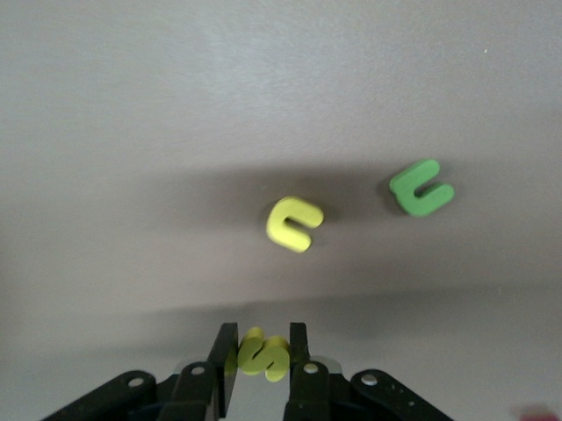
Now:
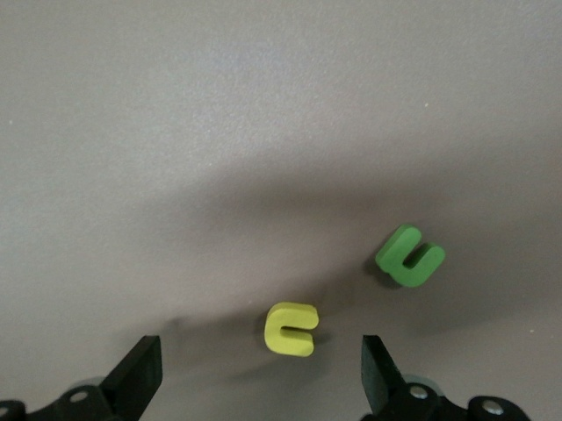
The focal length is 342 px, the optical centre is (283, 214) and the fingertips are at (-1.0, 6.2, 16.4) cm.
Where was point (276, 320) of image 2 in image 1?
[282, 210]
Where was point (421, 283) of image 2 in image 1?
[424, 215]
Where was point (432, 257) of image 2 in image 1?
[441, 193]
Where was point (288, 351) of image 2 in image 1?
[286, 241]
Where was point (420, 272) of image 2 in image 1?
[426, 204]
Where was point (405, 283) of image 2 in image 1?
[409, 210]
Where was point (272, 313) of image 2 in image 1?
[281, 203]
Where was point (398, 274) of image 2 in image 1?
[406, 200]
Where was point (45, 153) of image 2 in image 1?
out of view
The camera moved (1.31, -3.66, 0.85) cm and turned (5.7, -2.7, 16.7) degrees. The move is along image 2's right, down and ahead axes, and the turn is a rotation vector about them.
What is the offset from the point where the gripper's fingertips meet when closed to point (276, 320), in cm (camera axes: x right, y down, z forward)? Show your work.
Match in image 1: (282, 210)
Lens distortion: small
Corrected for the turn = (282, 210) rotated by (-5.7, 2.7, -16.7) degrees = (302, 242)
Parallax in y = 242 - 320 = -78 px
Pixels from centre = 242 - 214 = 28 px
Depth = (focal length * move down - pixels from centre * move ahead) / parallax = (342 * (-3.66) - 28 * 0.85) / (-78) = (-1251.72 - 23.8) / (-78) = -1275.52 / (-78) = 16.4 cm
Right of the camera = (x - centre x) * depth / focal length = (276 - 283) * 16.4 / 342 = -0.3 cm
Down from the camera = (y - centre y) * depth / focal length = (320 - 214) * 16.4 / 342 = 5.1 cm
From the fingertips = (right, down, depth) - fingertips = (-0.3, 5.1, 16.4) - (-1.0, 6.2, 16.4) = (0.7, -1.1, 0.0) cm
Would the fingertips close on that exact spot? maybe
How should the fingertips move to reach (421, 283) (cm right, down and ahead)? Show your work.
Match in image 1: (424, 215)
Lens distortion: small
Corrected for the turn = (424, 215) rotated by (-5.7, 2.7, -16.7) degrees = (442, 205)
Parallax in y = 205 - 283 = -78 px
Pixels from centre = 205 - 214 = -9 px
Depth = (focal length * move down - pixels from centre * move ahead) / parallax = (342 * (-3.66) - (-9) * 0.85) / (-78) = (-1251.72 - (-7.65)) / (-78) = -1244.07 / (-78) = 15.9 cm
Right of the camera = (x - centre x) * depth / focal length = (421 - 283) * 15.9 / 342 = 6.4 cm
Down from the camera = (y - centre y) * depth / focal length = (283 - 214) * 15.9 / 342 = 3.2 cm
From the fingertips = (right, down, depth) - fingertips = (6.4, 3.2, 15.9) - (-1.0, 6.2, 16.4) = (7.4, -3.0, -0.5) cm
Would the fingertips close on that exact spot? no
